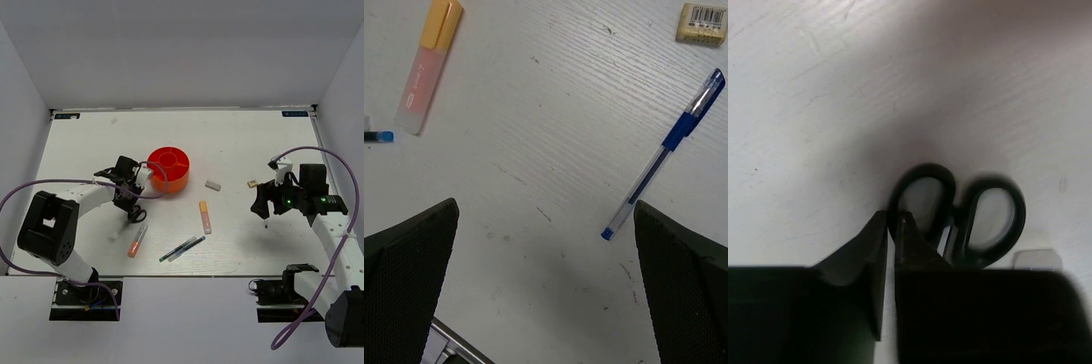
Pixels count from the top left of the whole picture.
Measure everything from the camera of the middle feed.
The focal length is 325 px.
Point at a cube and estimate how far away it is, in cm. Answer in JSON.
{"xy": [703, 23], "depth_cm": 22.1}
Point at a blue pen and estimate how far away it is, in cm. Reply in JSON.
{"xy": [666, 153], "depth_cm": 24.2}
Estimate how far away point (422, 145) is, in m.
0.290
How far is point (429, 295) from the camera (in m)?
0.118
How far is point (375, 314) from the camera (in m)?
0.083
